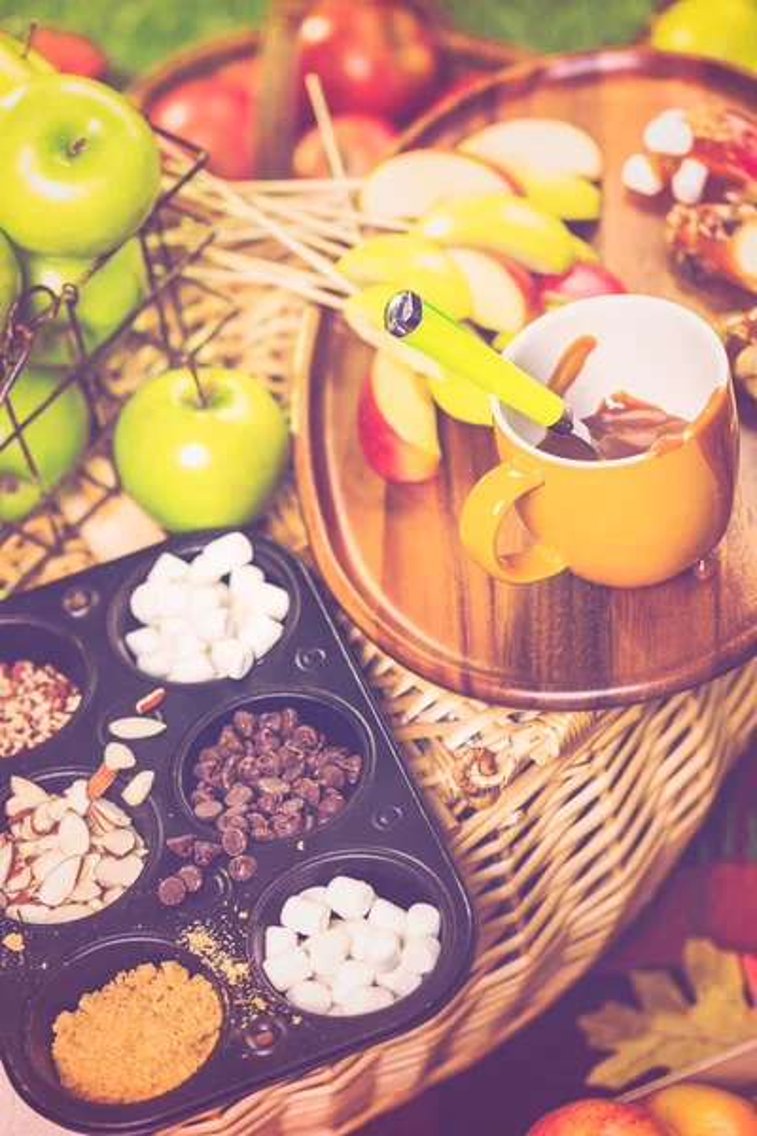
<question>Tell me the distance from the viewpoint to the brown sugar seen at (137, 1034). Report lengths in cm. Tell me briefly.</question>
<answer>The range from the camera to the brown sugar seen at (137, 1034) is 71.6 cm.</answer>
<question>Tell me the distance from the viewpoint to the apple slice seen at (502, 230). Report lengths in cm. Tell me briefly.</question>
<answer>The range from the camera to the apple slice seen at (502, 230) is 84.4 cm.</answer>
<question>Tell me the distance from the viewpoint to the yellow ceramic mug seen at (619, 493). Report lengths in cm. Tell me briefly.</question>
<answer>The range from the camera to the yellow ceramic mug seen at (619, 493) is 70.0 cm.</answer>
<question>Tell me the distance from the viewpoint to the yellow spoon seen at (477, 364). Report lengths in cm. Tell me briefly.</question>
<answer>The range from the camera to the yellow spoon seen at (477, 364) is 68.5 cm.</answer>
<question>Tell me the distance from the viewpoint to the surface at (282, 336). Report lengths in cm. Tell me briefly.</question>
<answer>The range from the camera to the surface at (282, 336) is 97.0 cm.</answer>
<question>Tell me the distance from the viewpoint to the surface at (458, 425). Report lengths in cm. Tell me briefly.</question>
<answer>The range from the camera to the surface at (458, 425) is 83.9 cm.</answer>
